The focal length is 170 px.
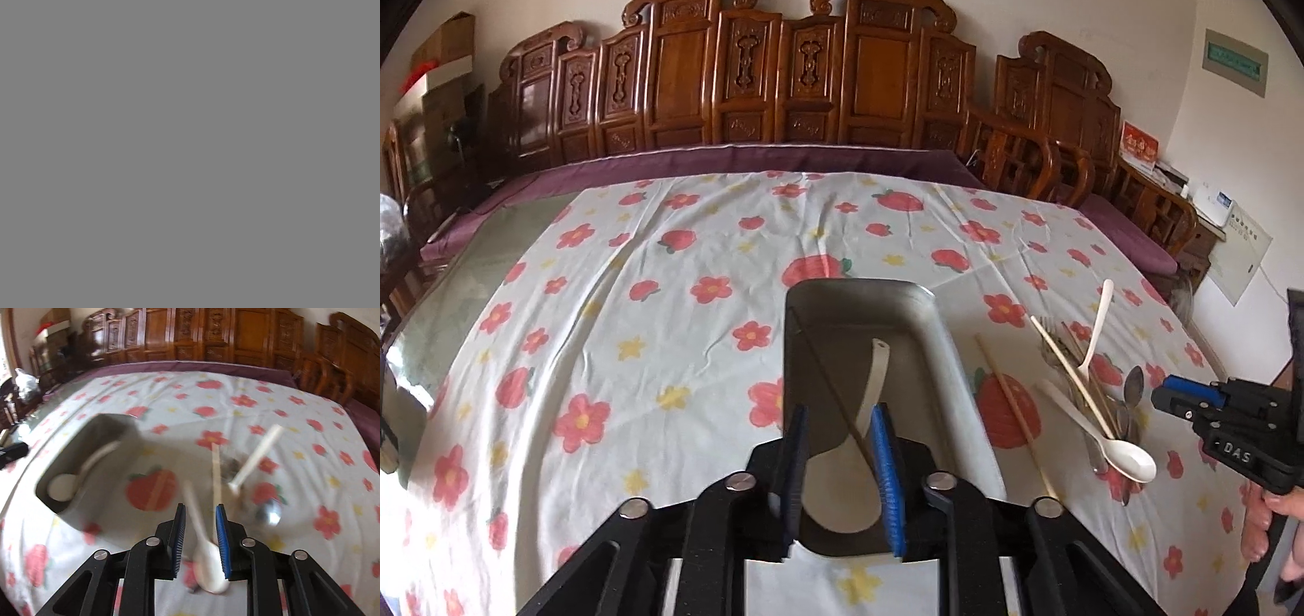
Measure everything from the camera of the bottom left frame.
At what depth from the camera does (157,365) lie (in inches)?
41.88

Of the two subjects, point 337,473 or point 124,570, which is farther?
point 337,473

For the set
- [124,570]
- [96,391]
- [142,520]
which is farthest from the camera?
[96,391]

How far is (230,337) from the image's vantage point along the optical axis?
919 mm

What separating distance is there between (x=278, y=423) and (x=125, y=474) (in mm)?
327

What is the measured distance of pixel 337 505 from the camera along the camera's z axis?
194 millimetres

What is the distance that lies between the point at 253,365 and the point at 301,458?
38.89 inches

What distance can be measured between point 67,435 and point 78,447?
0.500ft

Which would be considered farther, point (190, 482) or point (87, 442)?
point (87, 442)

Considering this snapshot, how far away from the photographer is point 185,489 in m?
0.24

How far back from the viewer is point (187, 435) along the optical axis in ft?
1.06

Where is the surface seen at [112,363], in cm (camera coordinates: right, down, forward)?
(-74.0, -92.7, 130.0)

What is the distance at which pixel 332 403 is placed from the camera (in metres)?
0.42

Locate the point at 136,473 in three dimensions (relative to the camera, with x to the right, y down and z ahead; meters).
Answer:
(-0.086, 0.019, 0.268)

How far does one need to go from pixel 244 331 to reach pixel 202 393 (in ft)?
2.84

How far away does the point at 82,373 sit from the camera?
1358 millimetres

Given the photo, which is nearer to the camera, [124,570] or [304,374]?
[124,570]

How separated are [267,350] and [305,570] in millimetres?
1230

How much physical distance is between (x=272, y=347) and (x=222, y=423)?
97.0 cm

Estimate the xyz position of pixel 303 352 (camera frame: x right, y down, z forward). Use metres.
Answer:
(0.700, -0.706, 0.738)

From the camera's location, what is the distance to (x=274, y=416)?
356 mm

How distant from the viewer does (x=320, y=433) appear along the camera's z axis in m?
0.31

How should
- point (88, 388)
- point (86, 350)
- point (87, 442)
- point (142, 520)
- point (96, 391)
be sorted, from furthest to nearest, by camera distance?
point (86, 350) > point (88, 388) > point (96, 391) > point (87, 442) > point (142, 520)
